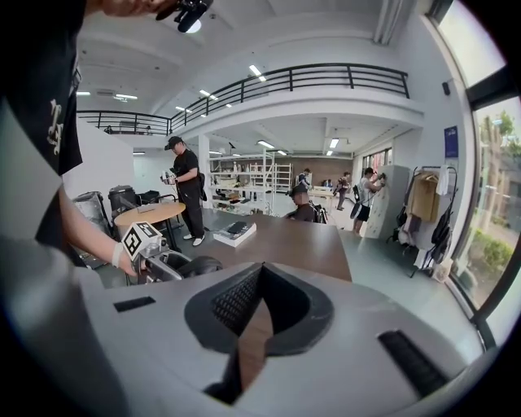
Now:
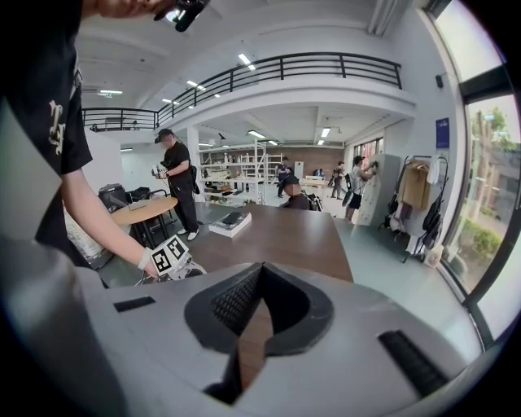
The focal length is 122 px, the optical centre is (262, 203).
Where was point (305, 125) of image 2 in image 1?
[314, 135]
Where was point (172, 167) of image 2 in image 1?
[181, 174]
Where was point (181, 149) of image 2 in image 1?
[191, 157]
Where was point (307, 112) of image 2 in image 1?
[315, 123]
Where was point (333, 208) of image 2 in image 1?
[341, 220]
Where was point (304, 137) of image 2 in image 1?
[313, 147]
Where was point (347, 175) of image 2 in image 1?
[355, 187]
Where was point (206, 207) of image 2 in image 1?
[213, 213]
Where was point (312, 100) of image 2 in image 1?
[320, 111]
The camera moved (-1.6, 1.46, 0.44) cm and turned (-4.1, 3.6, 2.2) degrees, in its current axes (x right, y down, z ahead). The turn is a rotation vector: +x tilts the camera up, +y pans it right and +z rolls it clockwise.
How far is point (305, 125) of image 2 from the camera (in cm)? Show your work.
Match in image 1: (314, 135)
Lens distortion: too large to triangulate
Depth ~ 377.0 cm
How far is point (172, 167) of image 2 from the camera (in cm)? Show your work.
Match in image 1: (181, 174)
Lens distortion: too large to triangulate
Depth ~ 150.2 cm
